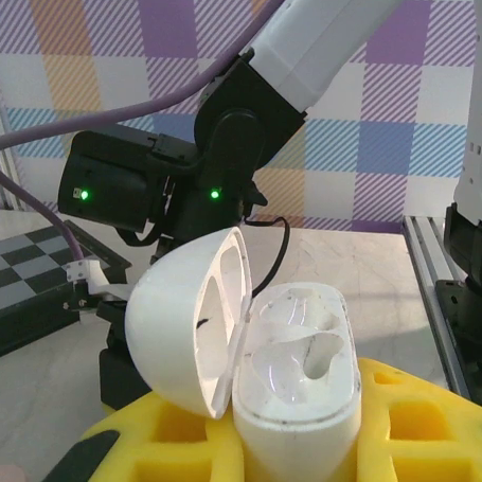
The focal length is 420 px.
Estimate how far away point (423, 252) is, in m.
0.62
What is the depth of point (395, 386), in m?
0.07
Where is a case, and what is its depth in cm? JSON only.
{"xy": [300, 391], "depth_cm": 6.1}
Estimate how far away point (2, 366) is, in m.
0.40
